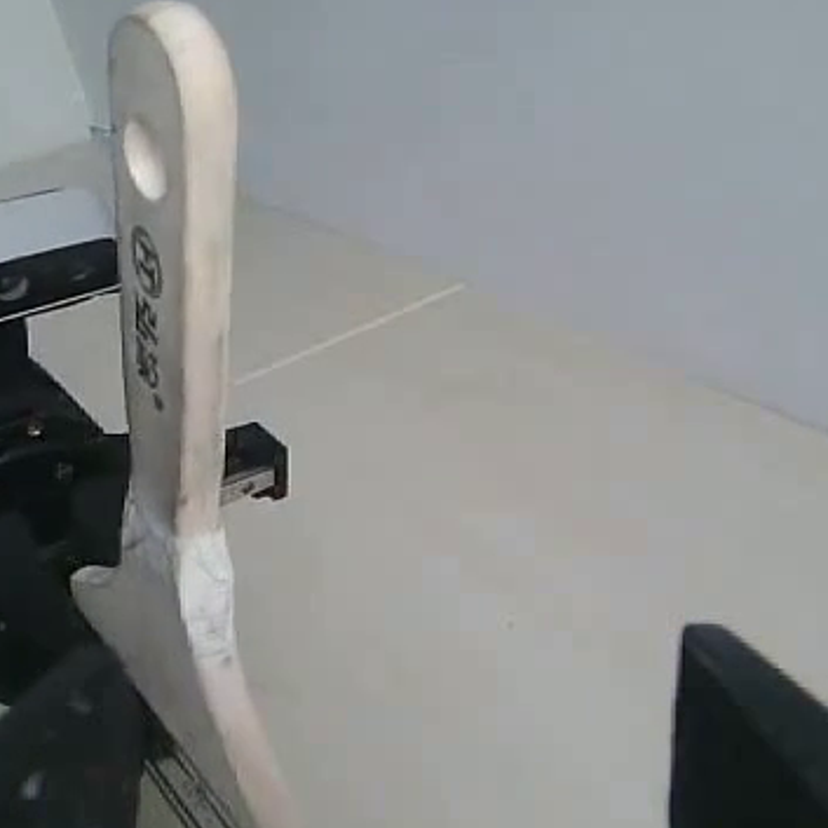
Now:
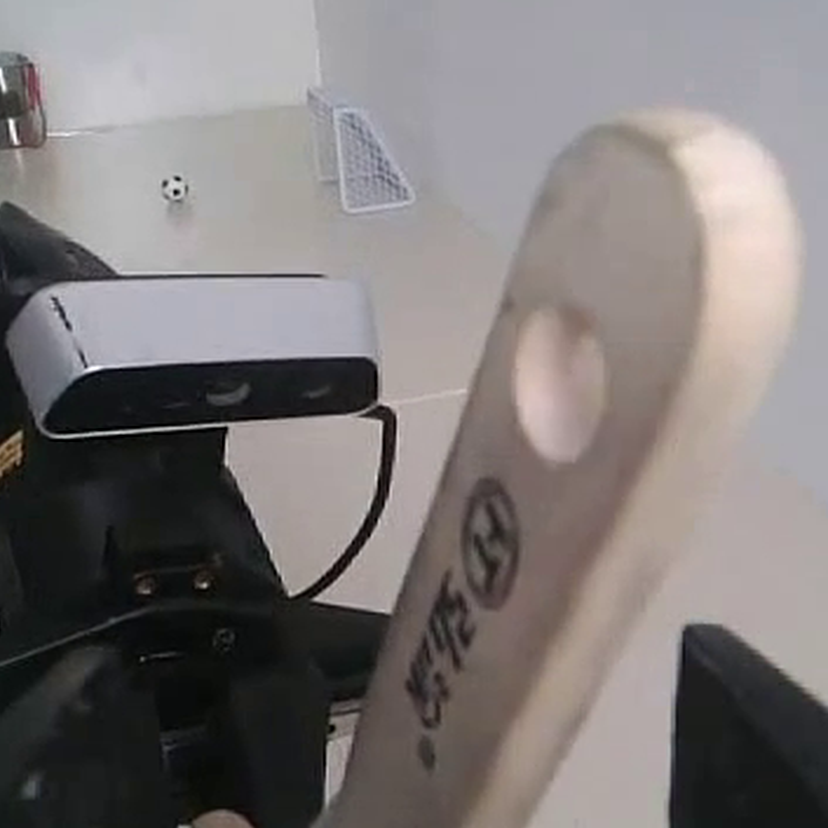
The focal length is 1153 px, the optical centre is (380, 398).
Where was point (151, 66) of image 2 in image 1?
out of view
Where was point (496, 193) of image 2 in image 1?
[296, 178]
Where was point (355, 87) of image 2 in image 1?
hidden
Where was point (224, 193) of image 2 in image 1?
hidden
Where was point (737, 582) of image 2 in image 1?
[590, 434]
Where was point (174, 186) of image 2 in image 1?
out of view
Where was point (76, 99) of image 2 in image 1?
out of view
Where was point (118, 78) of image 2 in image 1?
out of view
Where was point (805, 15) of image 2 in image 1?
out of view
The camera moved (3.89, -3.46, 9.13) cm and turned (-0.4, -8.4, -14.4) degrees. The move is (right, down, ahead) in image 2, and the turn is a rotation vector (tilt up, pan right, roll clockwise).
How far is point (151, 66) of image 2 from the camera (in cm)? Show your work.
Match in image 1: out of view, so can't triangulate
Depth ~ 200.4 cm
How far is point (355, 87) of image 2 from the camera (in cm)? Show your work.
Match in image 1: hidden, so can't triangulate
Depth ~ 177.3 cm
